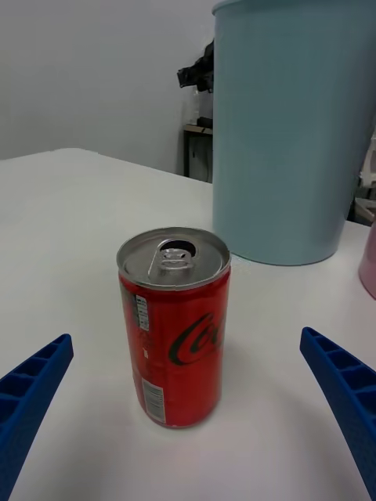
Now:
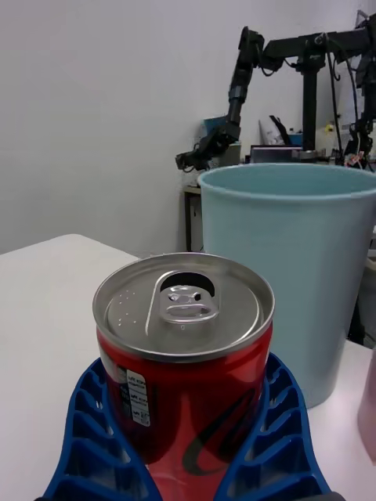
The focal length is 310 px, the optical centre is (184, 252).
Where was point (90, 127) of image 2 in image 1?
[85, 47]
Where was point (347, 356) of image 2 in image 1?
[349, 232]
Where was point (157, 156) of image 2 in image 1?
[156, 88]
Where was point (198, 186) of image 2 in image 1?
[198, 123]
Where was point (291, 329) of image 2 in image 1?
[303, 166]
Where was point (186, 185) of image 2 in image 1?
[185, 123]
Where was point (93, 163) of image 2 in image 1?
[89, 90]
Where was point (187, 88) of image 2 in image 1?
[190, 12]
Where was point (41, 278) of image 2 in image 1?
[40, 177]
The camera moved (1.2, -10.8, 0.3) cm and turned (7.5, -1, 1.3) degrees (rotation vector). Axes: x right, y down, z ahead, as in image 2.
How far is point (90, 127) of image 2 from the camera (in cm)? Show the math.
In image 1: (85, 47)
Lens distortion: too large to triangulate
Depth by eye ~ 134.3 cm
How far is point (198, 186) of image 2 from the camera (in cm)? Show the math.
In image 1: (198, 123)
Lens distortion: small
Corrected for the turn = (198, 123) rotated by (-7.5, 1, -1.3) degrees = (200, 168)
Shift in y = 168 - 186 = -18 px
Pixels from centre = 168 - 252 = -84 px
Depth = (focal length * move down - pixels from centre * move ahead) / shift = (310 * (-10.8) - (-84) * 0.3) / (-18) = (-3348 - (-25.2)) / (-18) = -3322.8 / (-18) = 184.6 cm
